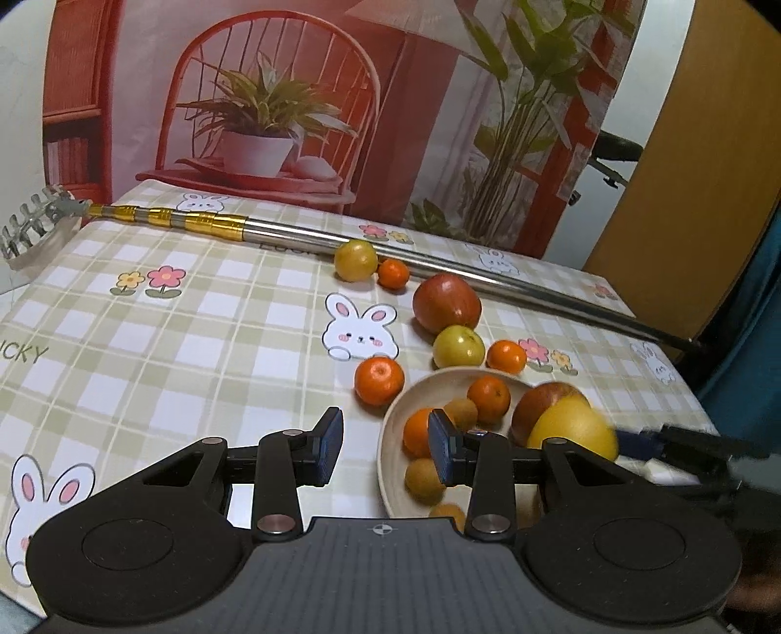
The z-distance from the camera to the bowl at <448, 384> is 30cm.
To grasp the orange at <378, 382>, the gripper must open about 4cm.
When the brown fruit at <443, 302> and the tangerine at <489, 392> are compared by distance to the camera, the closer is the tangerine.
